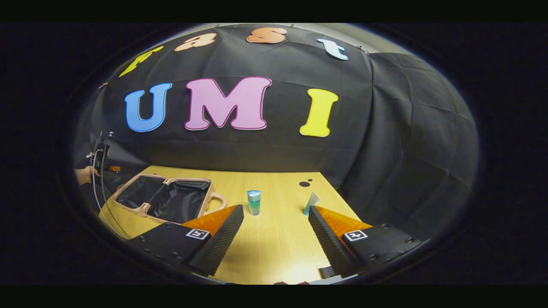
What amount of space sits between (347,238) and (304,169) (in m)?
0.663

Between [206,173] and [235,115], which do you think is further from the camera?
[206,173]

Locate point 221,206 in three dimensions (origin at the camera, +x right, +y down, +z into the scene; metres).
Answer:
(-0.196, 0.176, 0.425)

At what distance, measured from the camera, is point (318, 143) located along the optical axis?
61.8 cm

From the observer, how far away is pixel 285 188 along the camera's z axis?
1.937ft

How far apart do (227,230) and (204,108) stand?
53.2 centimetres

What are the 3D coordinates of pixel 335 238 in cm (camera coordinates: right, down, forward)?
(4.5, 6.3, 7.1)

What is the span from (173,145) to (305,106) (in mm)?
685

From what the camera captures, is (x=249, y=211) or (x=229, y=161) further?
(x=229, y=161)

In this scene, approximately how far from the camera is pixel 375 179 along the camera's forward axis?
61.5 cm

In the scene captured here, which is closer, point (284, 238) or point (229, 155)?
point (284, 238)

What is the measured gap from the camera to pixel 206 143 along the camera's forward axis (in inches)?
21.05

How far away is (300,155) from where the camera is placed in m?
0.649

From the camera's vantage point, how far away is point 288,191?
1.857ft

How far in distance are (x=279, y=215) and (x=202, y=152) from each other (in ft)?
1.570

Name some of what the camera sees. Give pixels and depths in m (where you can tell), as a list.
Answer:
- small blue-green bottle (254, 202): 0.374 m
- wooden table (274, 244): 0.305 m
- blue-green tube (311, 203)
- pink suitcase (165, 205)

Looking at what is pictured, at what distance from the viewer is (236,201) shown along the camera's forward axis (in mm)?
480

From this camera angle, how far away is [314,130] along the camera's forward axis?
57.0 centimetres
